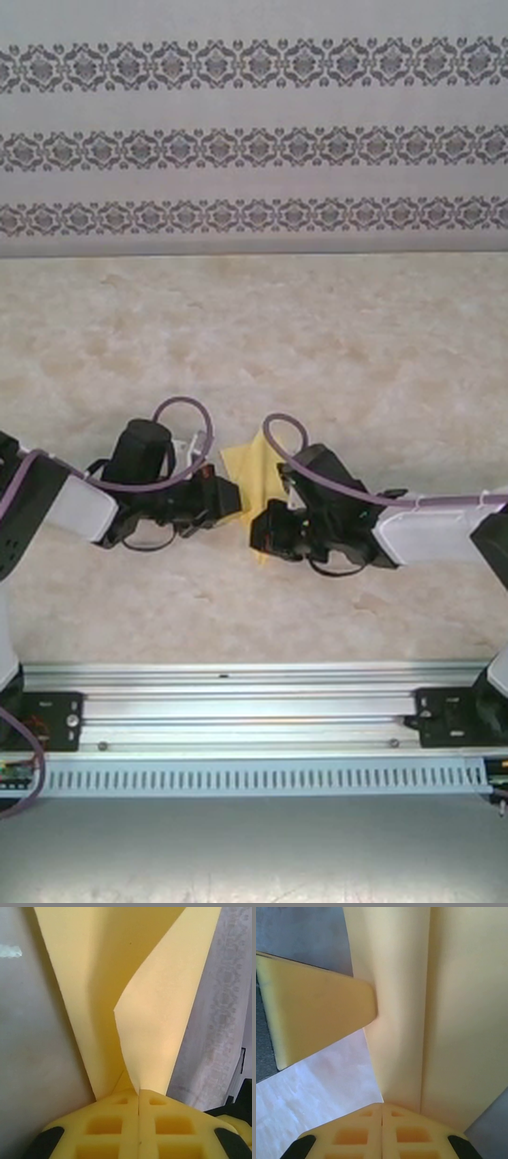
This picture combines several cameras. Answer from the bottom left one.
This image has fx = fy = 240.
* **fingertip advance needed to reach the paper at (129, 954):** 9mm.
